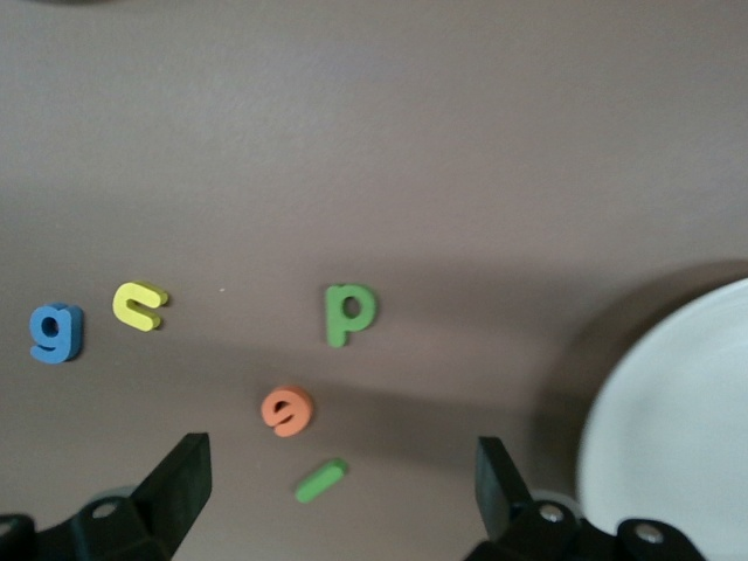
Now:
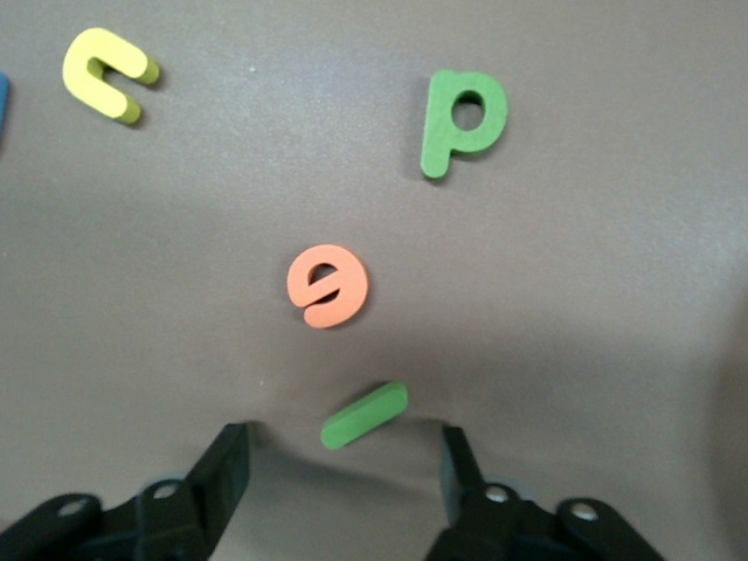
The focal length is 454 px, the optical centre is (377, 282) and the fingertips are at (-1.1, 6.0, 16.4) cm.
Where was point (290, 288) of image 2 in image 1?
[263, 416]
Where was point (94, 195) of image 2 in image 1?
[139, 370]
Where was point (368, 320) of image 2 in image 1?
[315, 426]
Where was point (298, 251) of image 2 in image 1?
[266, 392]
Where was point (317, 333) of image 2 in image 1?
[283, 439]
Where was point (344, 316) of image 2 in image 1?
[297, 430]
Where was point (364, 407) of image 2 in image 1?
[321, 475]
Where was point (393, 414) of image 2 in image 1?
[339, 478]
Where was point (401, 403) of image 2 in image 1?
[343, 472]
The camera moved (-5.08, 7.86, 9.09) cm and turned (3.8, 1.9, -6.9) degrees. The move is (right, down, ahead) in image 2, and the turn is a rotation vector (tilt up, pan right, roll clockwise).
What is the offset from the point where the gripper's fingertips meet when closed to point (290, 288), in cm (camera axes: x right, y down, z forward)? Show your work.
In image 1: (263, 416)
Lens distortion: small
Corrected for the turn = (263, 416) rotated by (-3.8, -1.9, 6.9) degrees = (227, 435)
Shift in y = 435 - 288 = 147 px
Pixels from centre = 435 - 282 = 153 px
Depth = (focal length · move down - pixels from centre · move ahead) / shift = (454 · 7.86 - 153 · 9.09) / 147 = (3568.44 - 1390.77) / 147 = 2177.67 / 147 = 14.8 cm
Right of the camera = (x - centre x) · depth / focal length = (290 - 377) · 14.8 / 454 = -2.8 cm
Down from the camera = (y - centre y) · depth / focal length = (288 - 282) · 14.8 / 454 = 0.2 cm
Offset = (right, down, depth) - fingertips = (-2.8, 0.2, 14.8) - (-1.1, 6.0, 16.4) = (-1.7, -5.8, -1.6) cm
Between the fingers? no
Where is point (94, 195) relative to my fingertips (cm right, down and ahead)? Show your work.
In image 1: (139, 370)
Lens distortion: small
Corrected for the turn = (139, 370) rotated by (-3.8, -1.9, 6.9) degrees = (105, 372)
Shift in y = 372 - 195 = 177 px
Pixels from centre = 372 - 282 = 90 px
Depth = (focal length · move down - pixels from centre · move ahead) / shift = (454 · 7.86 - 90 · 9.09) / 177 = (3568.44 - 818.1) / 177 = 2750.34 / 177 = 15.5 cm
Right of the camera = (x - centre x) · depth / focal length = (94 - 377) · 15.5 / 454 = -9.7 cm
Down from the camera = (y - centre y) · depth / focal length = (195 - 282) · 15.5 / 454 = -3.0 cm
Offset = (right, down, depth) - fingertips = (-9.7, -3.0, 15.5) - (-1.1, 6.0, 16.4) = (-8.6, -9.0, -0.9) cm
Between the fingers? no
